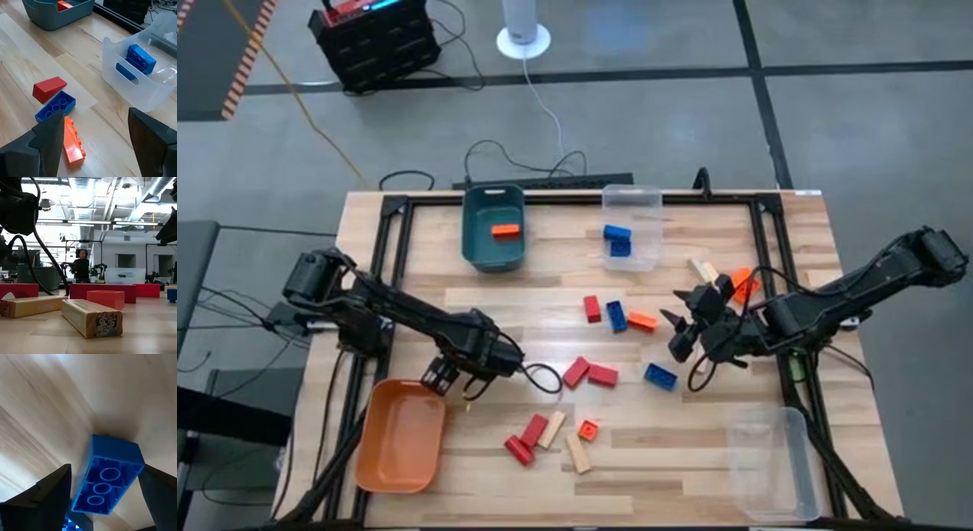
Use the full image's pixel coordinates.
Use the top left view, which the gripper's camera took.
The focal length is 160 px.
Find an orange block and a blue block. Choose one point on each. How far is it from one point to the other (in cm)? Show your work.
Orange block: pixel (72, 140), depth ≈ 21.2 cm
Blue block: pixel (56, 105), depth ≈ 25.8 cm
Gap in the image plane ≈ 5.0 cm
Depth gap = 25.8 − 21.2 = 4.6 cm
Straight-line distance = √(gap in the image plane² + depth gap²) = √(5.0² + 4.6²) = 6.8 cm
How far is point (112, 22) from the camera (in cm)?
46.5
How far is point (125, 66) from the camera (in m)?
0.243
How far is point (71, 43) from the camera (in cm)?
39.8
